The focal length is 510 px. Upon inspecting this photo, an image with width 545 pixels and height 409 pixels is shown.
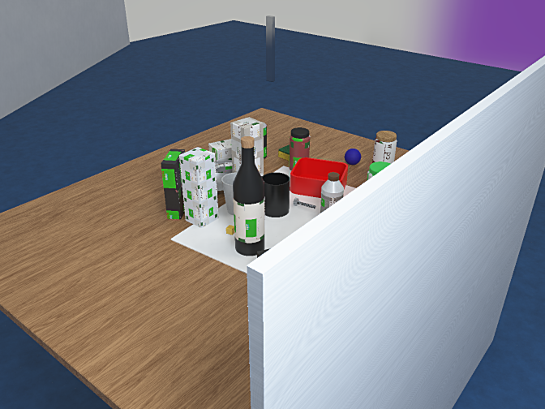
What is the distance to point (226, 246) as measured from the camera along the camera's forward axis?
132.4 centimetres

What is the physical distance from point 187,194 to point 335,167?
50.6 cm

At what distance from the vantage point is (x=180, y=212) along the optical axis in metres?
1.429

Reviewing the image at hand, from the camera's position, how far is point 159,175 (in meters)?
1.672

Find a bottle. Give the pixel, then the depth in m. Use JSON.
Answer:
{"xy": [248, 203], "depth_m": 1.210}

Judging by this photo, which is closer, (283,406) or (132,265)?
(283,406)

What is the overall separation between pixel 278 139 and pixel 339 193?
0.613 m

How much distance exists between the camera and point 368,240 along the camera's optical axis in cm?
64.9

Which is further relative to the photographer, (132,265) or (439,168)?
(132,265)

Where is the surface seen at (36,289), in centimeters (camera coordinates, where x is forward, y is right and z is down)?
(118.1, -53.8, 19.3)

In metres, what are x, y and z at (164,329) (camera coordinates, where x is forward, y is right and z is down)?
(1.071, -0.225, 0.259)

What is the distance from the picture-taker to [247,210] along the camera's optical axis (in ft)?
4.003

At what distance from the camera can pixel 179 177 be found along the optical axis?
1400mm

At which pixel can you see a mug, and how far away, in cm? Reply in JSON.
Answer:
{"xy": [276, 194], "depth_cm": 140.8}

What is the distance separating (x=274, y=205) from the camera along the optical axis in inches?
56.14

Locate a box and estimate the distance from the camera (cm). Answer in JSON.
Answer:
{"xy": [199, 187], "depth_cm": 133.7}

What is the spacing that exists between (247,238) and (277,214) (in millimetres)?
203

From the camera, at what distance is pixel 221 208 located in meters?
1.486

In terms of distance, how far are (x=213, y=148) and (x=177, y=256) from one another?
50.8cm
